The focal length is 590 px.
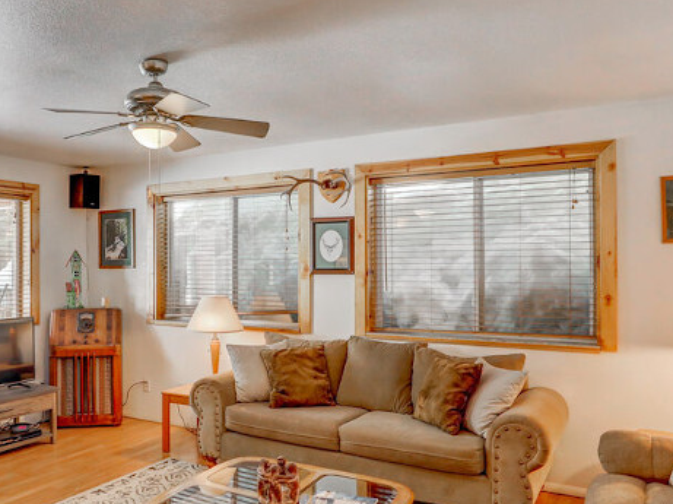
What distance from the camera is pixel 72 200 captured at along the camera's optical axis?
5.71 meters

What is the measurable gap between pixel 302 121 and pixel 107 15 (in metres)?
1.94

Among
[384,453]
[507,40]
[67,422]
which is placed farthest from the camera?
[67,422]

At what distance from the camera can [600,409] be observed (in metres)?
3.81

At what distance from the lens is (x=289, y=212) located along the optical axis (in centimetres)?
498

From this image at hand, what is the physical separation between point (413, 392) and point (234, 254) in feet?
7.13

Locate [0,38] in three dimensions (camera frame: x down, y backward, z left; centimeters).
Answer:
(-94, -256, 148)

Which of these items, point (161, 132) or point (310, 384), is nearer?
point (161, 132)

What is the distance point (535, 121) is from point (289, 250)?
2.14 m

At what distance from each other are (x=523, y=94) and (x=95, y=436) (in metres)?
4.33

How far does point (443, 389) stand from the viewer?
3558 millimetres

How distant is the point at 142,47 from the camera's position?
2.71 m

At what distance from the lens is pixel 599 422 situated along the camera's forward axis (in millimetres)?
3811

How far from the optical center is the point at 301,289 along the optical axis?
190 inches

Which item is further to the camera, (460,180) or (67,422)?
(67,422)

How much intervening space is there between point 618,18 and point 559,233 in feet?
5.72

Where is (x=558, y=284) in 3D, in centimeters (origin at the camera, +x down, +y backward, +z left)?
(22, -403, -148)

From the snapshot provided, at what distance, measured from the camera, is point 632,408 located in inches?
147

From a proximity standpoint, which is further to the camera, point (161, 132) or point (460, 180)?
point (460, 180)

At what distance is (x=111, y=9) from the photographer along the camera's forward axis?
7.59 ft

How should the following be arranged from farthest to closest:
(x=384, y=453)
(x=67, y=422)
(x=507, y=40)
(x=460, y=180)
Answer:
(x=67, y=422) > (x=460, y=180) > (x=384, y=453) > (x=507, y=40)

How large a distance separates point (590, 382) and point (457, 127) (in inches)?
76.3

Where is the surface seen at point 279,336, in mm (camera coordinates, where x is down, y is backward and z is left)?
(700, -4823, 475)
